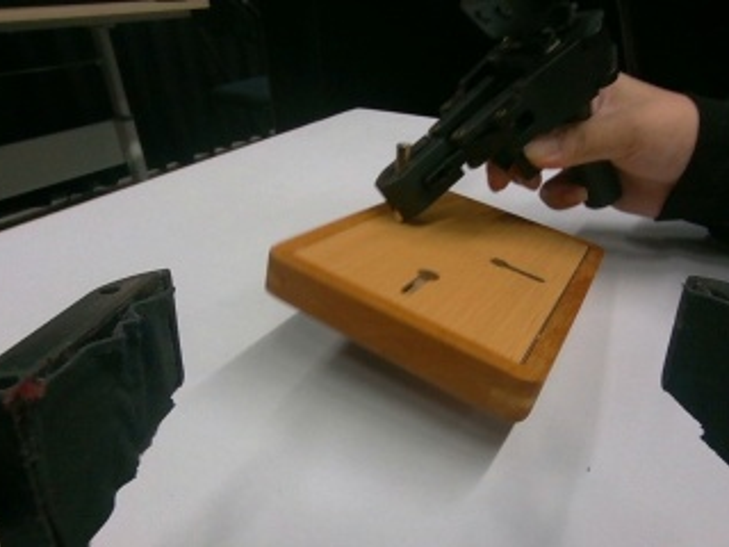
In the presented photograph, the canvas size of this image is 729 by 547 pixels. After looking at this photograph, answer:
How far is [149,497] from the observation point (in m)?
0.18

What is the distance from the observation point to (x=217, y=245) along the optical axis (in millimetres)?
357

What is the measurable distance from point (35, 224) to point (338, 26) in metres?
0.84

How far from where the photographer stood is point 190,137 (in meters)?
2.45

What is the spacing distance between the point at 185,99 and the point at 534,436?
99.14 inches

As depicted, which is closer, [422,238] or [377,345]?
[377,345]

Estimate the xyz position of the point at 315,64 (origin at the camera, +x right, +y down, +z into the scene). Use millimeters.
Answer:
(-113, -484, 1149)

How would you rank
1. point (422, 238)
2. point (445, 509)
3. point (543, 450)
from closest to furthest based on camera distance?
point (445, 509), point (543, 450), point (422, 238)

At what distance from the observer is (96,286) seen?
1.037 feet

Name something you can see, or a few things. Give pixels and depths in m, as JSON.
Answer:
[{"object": "board", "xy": [440, 283], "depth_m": 0.215}]

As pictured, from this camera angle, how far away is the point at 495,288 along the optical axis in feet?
0.72

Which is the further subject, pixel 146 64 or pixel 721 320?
pixel 146 64

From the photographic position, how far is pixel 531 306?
8.28 inches

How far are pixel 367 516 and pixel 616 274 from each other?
22.0 cm

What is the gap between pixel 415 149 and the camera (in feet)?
0.85

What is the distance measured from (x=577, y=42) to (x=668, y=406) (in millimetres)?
172

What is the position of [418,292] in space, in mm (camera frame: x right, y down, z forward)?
(22, 8, 206)

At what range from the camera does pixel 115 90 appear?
5.461 feet
